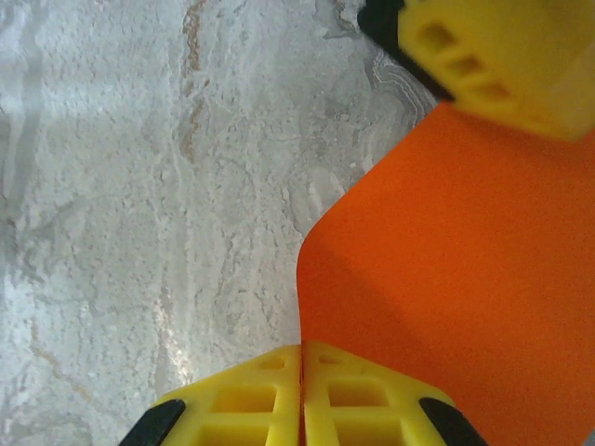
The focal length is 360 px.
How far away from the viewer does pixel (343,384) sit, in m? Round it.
0.07

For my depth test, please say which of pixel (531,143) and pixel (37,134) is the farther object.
pixel (37,134)

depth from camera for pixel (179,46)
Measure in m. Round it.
0.20

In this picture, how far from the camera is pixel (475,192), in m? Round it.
0.13

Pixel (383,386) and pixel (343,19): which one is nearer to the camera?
pixel (383,386)

